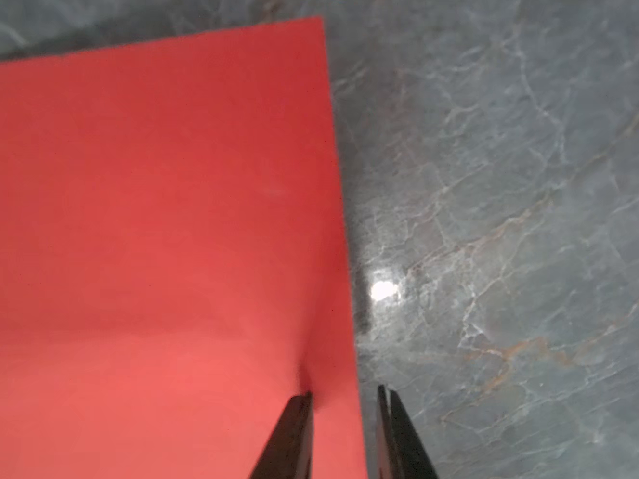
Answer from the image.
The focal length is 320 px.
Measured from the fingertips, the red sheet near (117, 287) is 3 in away.
